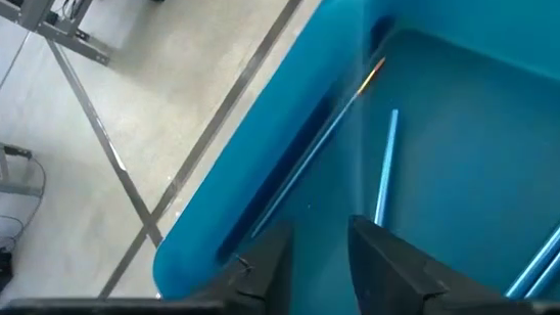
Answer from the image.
Where along the depth axis is the spot at (75, 12), counting from the camera?
a) 2.41 metres b) 0.26 metres c) 0.54 metres d) 1.15 metres
a
Kindly provide the distance between the blue brush at (379, 213) and the spot at (123, 160).
a) 4.16 metres b) 2.13 metres
b
From where this photo was taken, how far away is the blue brush at (379, 213)?
a) 0.33 metres b) 0.81 metres c) 0.21 metres d) 0.52 metres
c
Between the spot at (22, 51) and the spot at (41, 128), what's the distance?
a) 0.81 metres b) 1.38 metres
b
Tell me how far into the scene the spot at (99, 69) sits, measured from the camera.
a) 1.73 metres b) 2.57 metres
b
If I'm looking through this camera, how far away is the spot at (75, 101)?
a) 2.68 metres b) 5.68 metres
a
